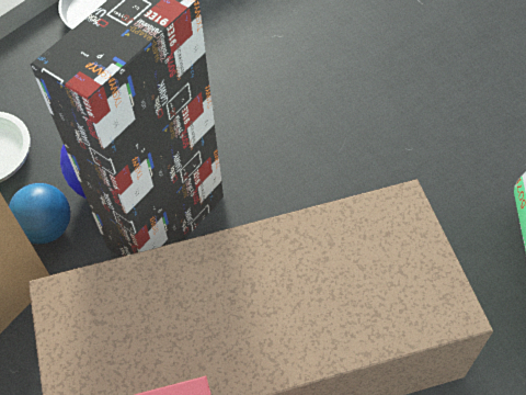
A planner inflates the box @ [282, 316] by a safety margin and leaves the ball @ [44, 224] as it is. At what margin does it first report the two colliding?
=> 0.057 m
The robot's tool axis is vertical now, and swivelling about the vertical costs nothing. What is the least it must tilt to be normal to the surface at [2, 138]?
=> 0 degrees
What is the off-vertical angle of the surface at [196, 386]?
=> 89 degrees
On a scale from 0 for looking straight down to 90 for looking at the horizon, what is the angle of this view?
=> 33 degrees
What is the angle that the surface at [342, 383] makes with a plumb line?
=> 0 degrees
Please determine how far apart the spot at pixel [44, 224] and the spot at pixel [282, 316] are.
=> 0.174 m
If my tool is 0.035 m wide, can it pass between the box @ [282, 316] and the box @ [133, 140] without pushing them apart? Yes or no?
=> no
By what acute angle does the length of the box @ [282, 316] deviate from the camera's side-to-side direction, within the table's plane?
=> 16 degrees
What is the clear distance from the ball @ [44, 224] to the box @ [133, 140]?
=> 0.026 m
